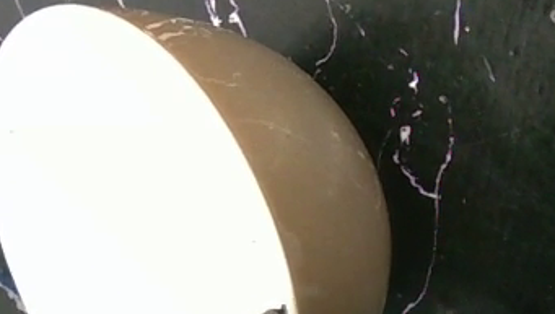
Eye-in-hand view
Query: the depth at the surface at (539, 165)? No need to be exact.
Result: Around 0.15 meters
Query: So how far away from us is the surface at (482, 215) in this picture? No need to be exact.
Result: Around 0.16 meters
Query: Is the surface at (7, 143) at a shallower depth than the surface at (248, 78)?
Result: No
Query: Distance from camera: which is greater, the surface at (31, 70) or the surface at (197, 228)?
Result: The surface at (197, 228)
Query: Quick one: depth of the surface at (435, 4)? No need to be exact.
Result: Around 0.16 meters
